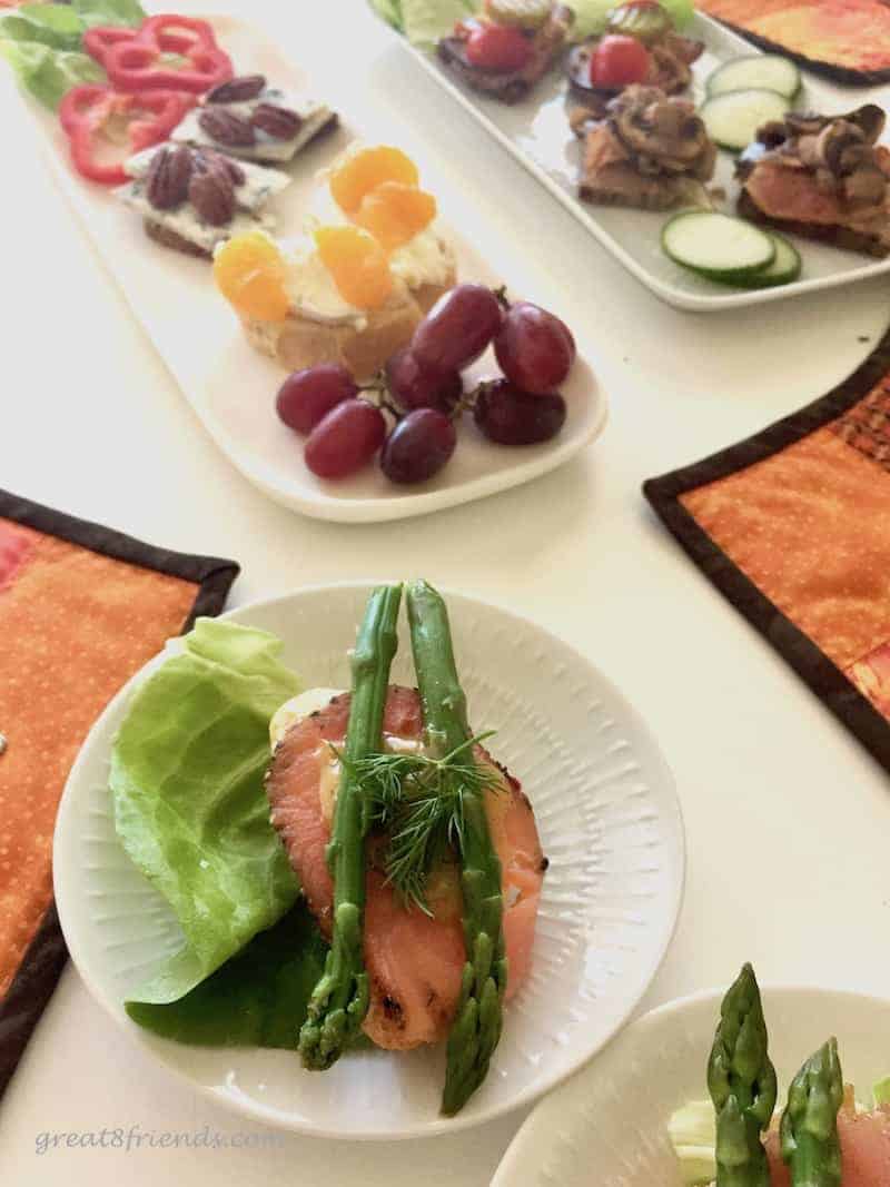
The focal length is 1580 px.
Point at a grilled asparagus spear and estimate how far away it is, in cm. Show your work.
Position in the image: (473, 857)
Edge pixels: (425, 582), (463, 1104)
Apparent span = sqrt((463 - 425)**2 + (1104 - 582)**2) = 523 px
Real span ~ 12.3 cm
Distance from the camera = focal length * real span / apparent span = 1580 * 12.3 / 523 = 37.2 cm
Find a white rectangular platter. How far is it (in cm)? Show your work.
Position in the image: (250, 374)
Edge pixels: (22, 99), (493, 493)
Apparent span = sqrt((493 - 22)**2 + (493 - 99)**2) = 614 px
Real span ~ 22.3 cm
Distance from the camera = focal length * real span / apparent span = 1580 * 22.3 / 614 = 57.4 cm
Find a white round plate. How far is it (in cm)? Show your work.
Position in the image: (576, 901)
Edge pixels: (83, 977), (676, 801)
Apparent span = sqrt((676 - 83)**2 + (977 - 801)**2) = 619 px
Real span ~ 15.8 cm
Distance from the camera = focal length * real span / apparent span = 1580 * 15.8 / 619 = 40.3 cm
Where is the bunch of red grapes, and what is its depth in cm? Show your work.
Position in the image: (437, 389)
Edge pixels: (304, 435), (572, 342)
Apparent span = sqrt((572 - 304)**2 + (435 - 342)**2) = 284 px
Real span ~ 9.5 cm
Distance from the camera = focal length * real span / apparent span = 1580 * 9.5 / 284 = 52.9 cm
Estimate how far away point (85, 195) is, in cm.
67.3
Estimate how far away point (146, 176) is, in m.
0.65
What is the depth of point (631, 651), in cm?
49.3
